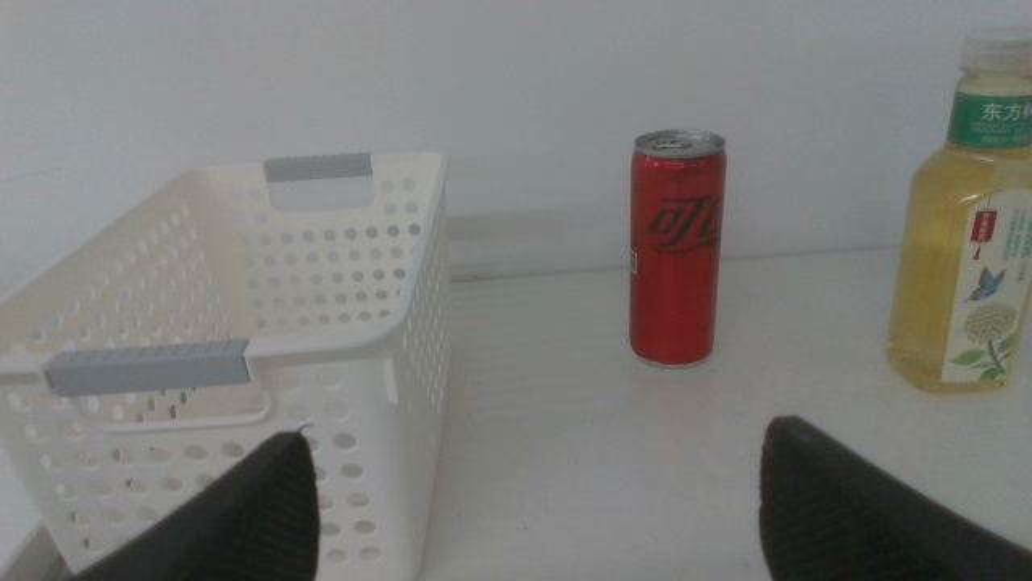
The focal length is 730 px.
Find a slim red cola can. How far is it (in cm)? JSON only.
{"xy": [676, 249], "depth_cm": 43.7}
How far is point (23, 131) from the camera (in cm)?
57.6
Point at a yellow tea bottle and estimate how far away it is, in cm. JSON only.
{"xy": [971, 247], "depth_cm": 39.3}
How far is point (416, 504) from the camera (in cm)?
33.7
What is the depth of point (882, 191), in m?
0.620
